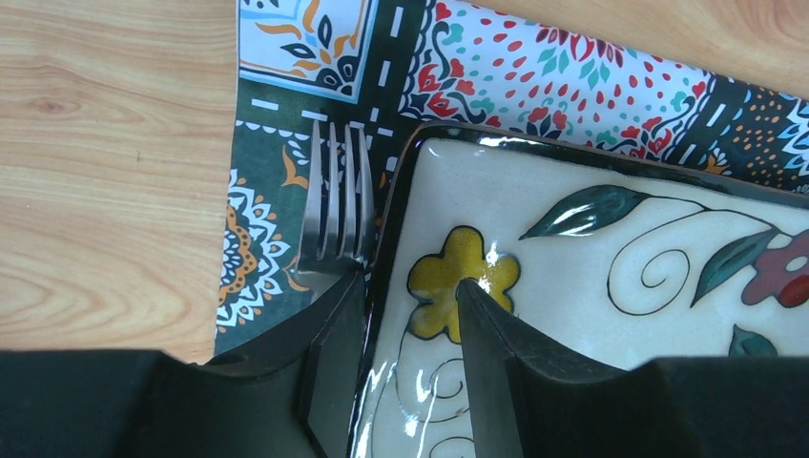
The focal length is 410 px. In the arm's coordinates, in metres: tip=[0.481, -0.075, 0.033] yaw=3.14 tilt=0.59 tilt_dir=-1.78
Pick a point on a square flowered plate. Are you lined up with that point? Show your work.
Square flowered plate: pixel (641, 255)
Going straight down, the gripper lands at: (409, 284)
Gap right in the picture ≈ 0.088 m
Gap up in the picture ≈ 0.009 m
Picture right, in the arm's axes = (cos(yaw), sin(yaw)) = (cos(3.14), sin(3.14)) = (-1.000, 0.002)
Picture up, in the arm's axes = (-sin(yaw), cos(yaw)) = (-0.002, -1.000)
Move = gap right × picture right + gap up × picture up = 0.088 × (-1.000, 0.002) + 0.009 × (-0.002, -1.000) = (-0.088, -0.009) m
New position = tip + move = (0.481, -0.075) + (-0.088, -0.009) = (0.393, -0.084) m
Distance to move = √((-0.088)² + (-0.009)²) = 0.088 m
Lined up (within 0.02 m)? 0.088 ≥ 0.02, so no
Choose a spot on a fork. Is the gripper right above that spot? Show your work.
Fork: pixel (338, 238)
Going straight down, the gripper lands at: (409, 284)
Gap right in the picture ≈ -0.025 m
Gap up in the picture ≈ 0.019 m
Picture right, in the arm's axes = (cos(yaw), sin(yaw)) = (cos(3.14), sin(3.14)) = (-1.000, 0.002)
Picture up, in the arm's axes = (-sin(yaw), cos(yaw)) = (-0.002, -1.000)
Move = gap right × picture right + gap up × picture up = -0.025 × (-1.000, 0.002) + 0.019 × (-0.002, -1.000) = (0.025, -0.019) m
New position = tip + move = (0.481, -0.075) + (0.025, -0.019) = (0.506, -0.094) m
Distance to move = √(0.025² + (-0.019)²) = 0.031 m
Lined up (within 0.02 m)? 0.031 ≥ 0.02, so no
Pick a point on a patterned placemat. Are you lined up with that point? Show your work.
Patterned placemat: pixel (380, 66)
Going straight down, the gripper lands at: (409, 284)
Gap right in the picture ≈ -0.010 m
Gap up in the picture ≈ 0.074 m
Picture right, in the arm's axes = (cos(yaw), sin(yaw)) = (cos(3.14), sin(3.14)) = (-1.000, 0.002)
Picture up, in the arm's axes = (-sin(yaw), cos(yaw)) = (-0.002, -1.000)
Move = gap right × picture right + gap up × picture up = -0.010 × (-1.000, 0.002) + 0.074 × (-0.002, -1.000) = (0.010, -0.074) m
New position = tip + move = (0.481, -0.075) + (0.010, -0.074) = (0.491, -0.149) m
Distance to move = √(0.010² + (-0.074)²) = 0.075 m
Lined up (within 0.02 m)? 0.075 ≥ 0.02, so no
